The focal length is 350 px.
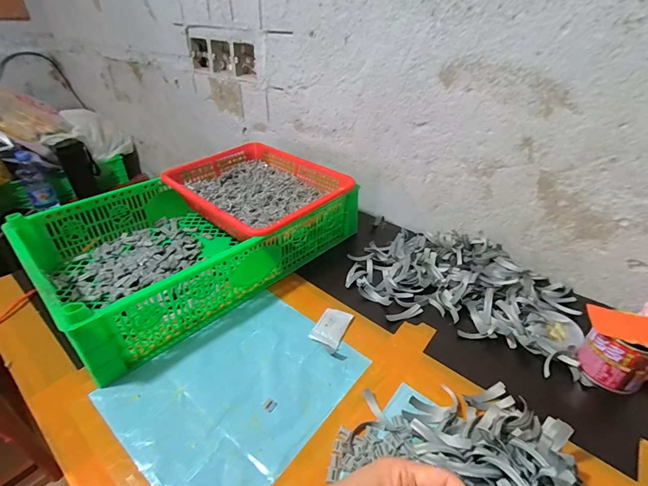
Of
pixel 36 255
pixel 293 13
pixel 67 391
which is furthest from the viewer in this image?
pixel 293 13

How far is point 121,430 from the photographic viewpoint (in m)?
0.36

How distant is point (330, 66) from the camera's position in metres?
0.67

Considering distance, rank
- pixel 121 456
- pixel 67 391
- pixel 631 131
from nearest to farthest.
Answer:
pixel 121 456, pixel 67 391, pixel 631 131

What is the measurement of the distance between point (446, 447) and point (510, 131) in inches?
16.88

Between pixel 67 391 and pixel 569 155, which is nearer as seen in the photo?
pixel 67 391

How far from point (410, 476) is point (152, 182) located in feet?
1.93

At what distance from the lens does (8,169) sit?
1037mm

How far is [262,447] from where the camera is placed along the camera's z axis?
34.2 centimetres

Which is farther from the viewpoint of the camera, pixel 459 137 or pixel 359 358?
pixel 459 137

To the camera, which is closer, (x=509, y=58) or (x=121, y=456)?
(x=121, y=456)

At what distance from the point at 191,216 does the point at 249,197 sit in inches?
4.86

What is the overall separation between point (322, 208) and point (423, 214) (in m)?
0.21

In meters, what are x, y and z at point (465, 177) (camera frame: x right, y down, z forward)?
(0.235, -0.109, 0.581)

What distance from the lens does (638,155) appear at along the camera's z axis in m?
0.43

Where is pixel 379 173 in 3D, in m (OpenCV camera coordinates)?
(0.110, -0.138, 0.687)

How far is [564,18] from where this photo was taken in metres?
0.42

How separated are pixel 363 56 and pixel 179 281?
1.588ft

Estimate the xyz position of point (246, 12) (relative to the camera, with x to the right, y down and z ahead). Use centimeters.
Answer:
(-16.2, -48.7, 73.6)

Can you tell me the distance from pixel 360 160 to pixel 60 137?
104.2cm

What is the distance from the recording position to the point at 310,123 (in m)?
0.76

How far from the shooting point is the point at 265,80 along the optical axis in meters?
0.77

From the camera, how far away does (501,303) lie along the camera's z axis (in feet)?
1.60
